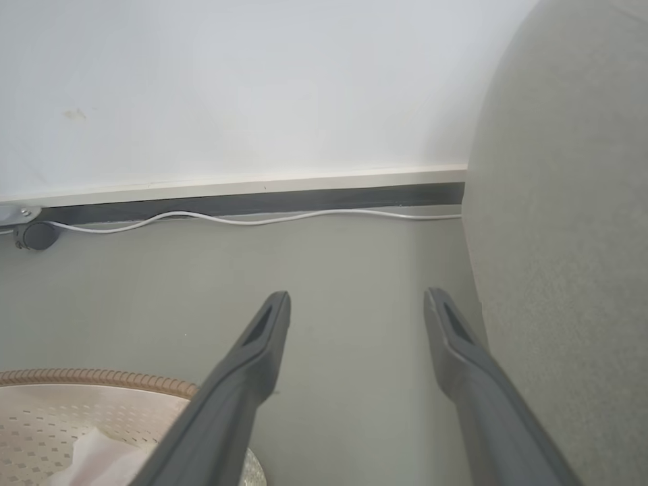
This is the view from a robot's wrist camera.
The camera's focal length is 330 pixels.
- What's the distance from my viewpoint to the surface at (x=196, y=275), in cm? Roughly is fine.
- 59cm.
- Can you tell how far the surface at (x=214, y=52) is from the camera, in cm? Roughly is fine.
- 47cm.
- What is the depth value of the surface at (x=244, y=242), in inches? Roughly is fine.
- 25in.
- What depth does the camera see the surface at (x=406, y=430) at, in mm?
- 366mm.
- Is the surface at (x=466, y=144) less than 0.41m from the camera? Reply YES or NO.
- NO.
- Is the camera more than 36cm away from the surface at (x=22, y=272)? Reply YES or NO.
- YES.
